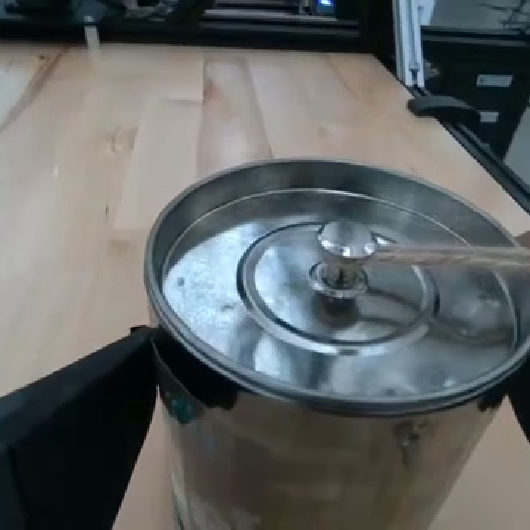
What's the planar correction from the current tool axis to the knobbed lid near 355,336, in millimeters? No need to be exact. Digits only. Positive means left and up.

[-1, +17]

